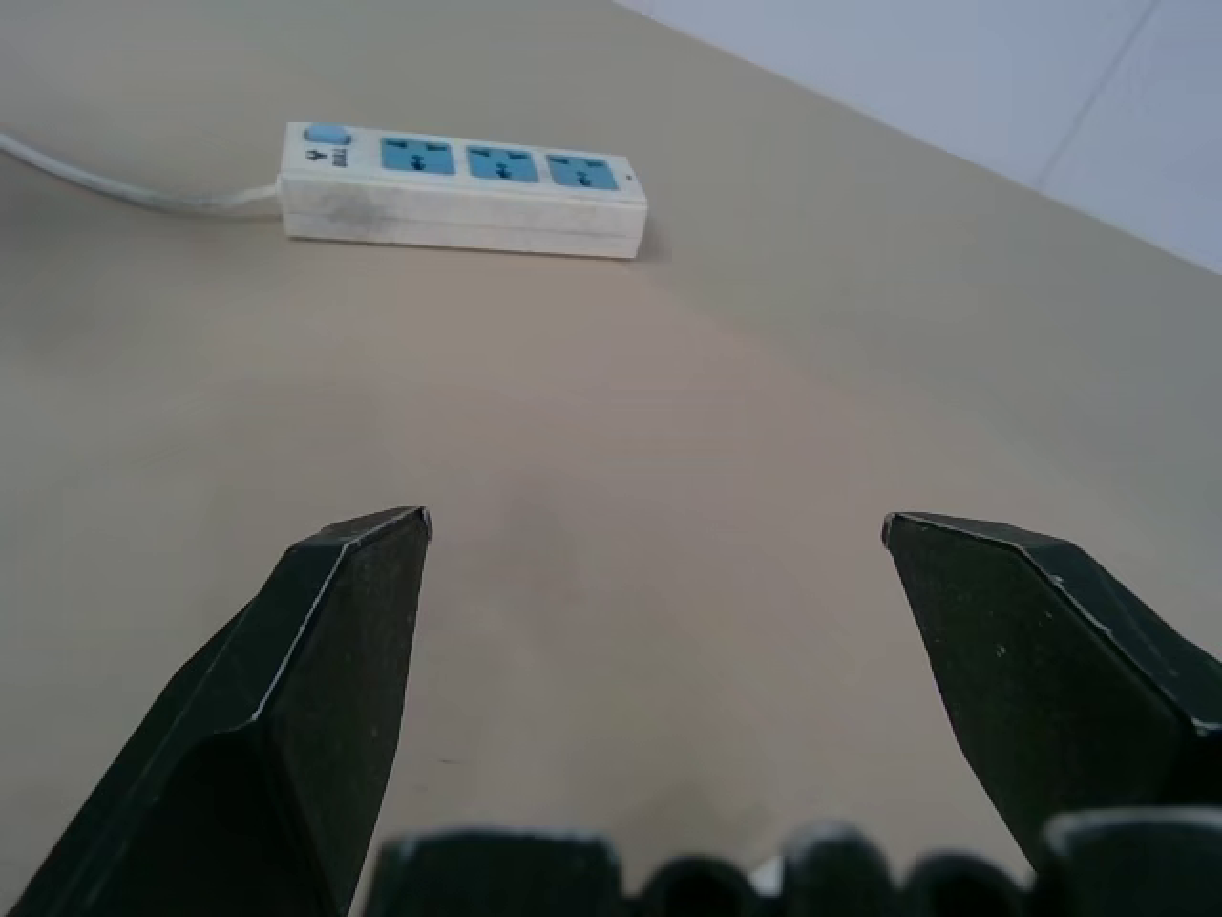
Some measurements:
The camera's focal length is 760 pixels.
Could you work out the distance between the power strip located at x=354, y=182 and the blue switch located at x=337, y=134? 3.8 cm
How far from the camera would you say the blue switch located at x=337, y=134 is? 35.9 cm
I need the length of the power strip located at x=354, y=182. 17.2 cm
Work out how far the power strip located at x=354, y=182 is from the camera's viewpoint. 34.1 cm
